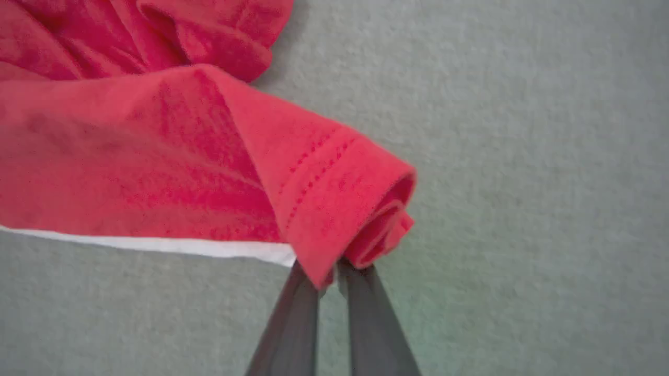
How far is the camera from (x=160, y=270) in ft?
0.359

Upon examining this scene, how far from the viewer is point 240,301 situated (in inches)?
4.26

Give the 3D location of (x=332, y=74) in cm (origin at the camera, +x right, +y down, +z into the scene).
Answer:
(0.0, -5.1, 11.6)

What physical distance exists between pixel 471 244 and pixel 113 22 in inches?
7.41

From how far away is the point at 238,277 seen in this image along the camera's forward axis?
109 mm

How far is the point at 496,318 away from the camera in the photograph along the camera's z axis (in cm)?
10.7

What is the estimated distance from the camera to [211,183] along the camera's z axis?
0.366 feet

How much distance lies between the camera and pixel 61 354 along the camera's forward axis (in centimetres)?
10.9

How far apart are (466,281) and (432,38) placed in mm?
111

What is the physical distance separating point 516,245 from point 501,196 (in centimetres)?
2.2

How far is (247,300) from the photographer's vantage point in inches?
4.26

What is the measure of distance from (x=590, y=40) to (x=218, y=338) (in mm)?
229

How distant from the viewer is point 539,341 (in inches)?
4.19

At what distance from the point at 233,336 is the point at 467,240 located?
107mm

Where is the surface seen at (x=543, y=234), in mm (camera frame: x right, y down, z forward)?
(92, 20, 109)

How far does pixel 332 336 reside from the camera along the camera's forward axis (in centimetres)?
10.7

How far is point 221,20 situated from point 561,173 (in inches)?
6.49

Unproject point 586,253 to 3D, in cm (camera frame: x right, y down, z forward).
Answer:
(11.2, 2.9, 10.9)
